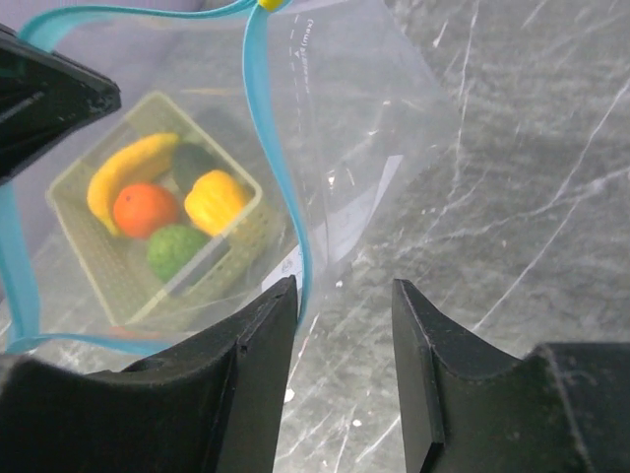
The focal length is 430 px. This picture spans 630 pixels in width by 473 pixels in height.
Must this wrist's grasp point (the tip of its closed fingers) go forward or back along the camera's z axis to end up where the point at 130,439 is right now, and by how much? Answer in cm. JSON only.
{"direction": "back", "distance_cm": 9.7}

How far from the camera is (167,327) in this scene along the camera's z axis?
0.499 meters

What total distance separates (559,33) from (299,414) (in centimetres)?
53.2

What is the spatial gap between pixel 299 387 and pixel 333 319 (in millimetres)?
76

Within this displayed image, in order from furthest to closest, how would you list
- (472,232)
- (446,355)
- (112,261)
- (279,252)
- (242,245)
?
1. (112,261)
2. (279,252)
3. (242,245)
4. (472,232)
5. (446,355)

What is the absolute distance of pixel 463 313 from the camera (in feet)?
1.317

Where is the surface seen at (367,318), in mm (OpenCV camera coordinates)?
(55, 85, 440)

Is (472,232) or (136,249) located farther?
(136,249)

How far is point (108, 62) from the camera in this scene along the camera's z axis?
0.755 m

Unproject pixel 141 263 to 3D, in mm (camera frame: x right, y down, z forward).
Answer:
(-231, 36, 601)

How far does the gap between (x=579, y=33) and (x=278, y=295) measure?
0.550 metres

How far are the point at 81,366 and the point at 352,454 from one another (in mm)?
378

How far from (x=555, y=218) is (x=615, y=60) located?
21.2cm

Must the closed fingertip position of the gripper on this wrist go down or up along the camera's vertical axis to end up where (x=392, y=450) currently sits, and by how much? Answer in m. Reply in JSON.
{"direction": "down", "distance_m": 0.174}

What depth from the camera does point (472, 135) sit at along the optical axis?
0.480 m

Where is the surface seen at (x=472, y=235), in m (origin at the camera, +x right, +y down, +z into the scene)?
(0.164, -0.002, 0.430)

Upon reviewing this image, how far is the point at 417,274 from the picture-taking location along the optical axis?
0.438 meters

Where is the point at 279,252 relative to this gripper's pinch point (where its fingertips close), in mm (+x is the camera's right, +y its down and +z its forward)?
(-52, 1, 371)

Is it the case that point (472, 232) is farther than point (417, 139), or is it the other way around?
point (417, 139)

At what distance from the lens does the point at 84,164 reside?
2.040 feet

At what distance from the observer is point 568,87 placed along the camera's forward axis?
45.5 centimetres

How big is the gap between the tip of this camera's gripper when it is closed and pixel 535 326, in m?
0.298

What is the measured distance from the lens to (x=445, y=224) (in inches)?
17.64

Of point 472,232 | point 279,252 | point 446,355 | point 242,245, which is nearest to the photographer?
point 446,355

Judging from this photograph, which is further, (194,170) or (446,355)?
(194,170)

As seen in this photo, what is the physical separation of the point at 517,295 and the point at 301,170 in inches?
12.07

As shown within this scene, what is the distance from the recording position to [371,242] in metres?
0.475
